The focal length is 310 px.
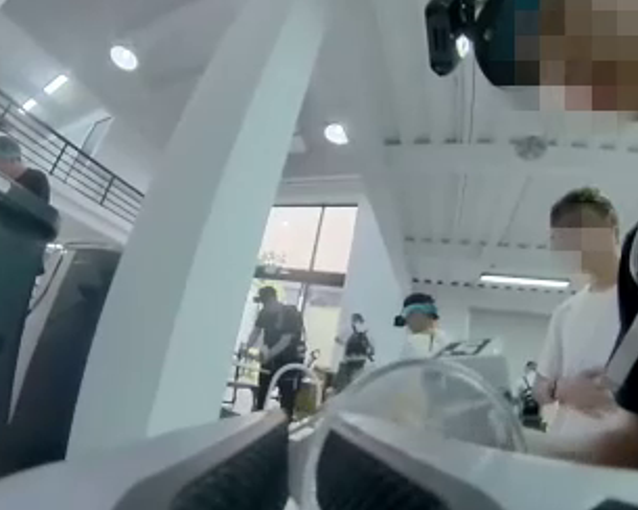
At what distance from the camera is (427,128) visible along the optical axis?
2.227m

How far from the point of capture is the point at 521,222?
3.091 meters

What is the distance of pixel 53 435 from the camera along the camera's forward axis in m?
0.666

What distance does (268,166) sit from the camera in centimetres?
76.2

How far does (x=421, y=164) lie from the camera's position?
7.822ft

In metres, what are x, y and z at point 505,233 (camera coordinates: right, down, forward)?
(2.165, -0.259, 3.389)

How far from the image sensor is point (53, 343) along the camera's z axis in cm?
77.7

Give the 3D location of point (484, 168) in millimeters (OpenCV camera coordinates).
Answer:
(1270, -668, 2240)

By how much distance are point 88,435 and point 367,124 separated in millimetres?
2170

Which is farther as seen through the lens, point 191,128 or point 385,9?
point 385,9

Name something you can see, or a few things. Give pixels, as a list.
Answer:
- cup [431,400]

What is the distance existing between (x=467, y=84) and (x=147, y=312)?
213.0cm

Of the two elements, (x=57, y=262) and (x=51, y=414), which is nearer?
(x=51, y=414)

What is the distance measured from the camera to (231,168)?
63.3cm

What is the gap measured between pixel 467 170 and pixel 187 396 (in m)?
2.447

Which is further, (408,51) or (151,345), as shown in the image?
(408,51)

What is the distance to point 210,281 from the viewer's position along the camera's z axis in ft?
1.944

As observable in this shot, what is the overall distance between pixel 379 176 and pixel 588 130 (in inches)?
64.21
